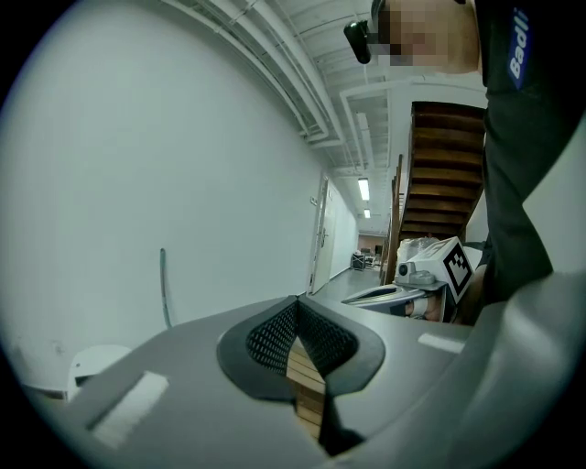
Compute the depth of point column 198, row 273 in camera coordinates. (in mm)
710 mm.
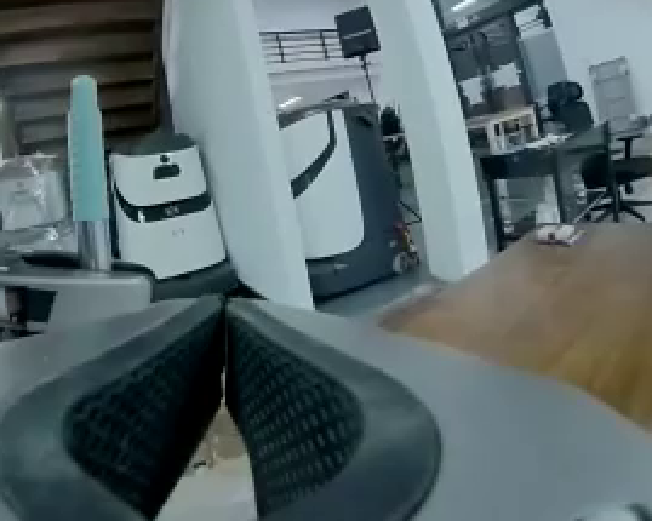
Compute the depth of point column 386, row 25 in camera coordinates. (in mm)
1683 mm.
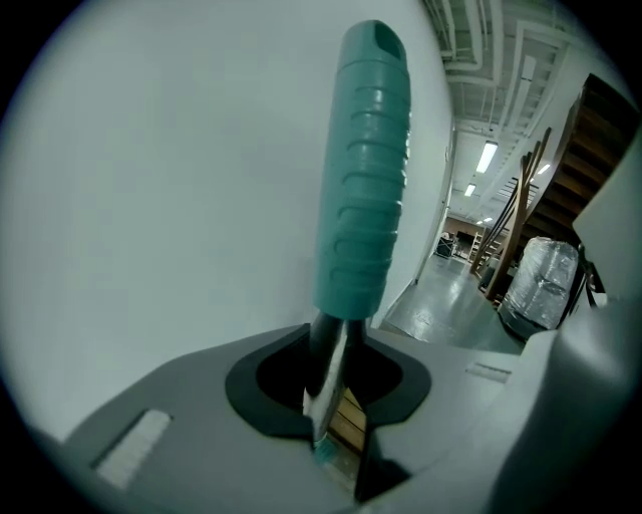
Compute the depth of point column 248, row 264 in camera coordinates. (in mm)
168 mm.
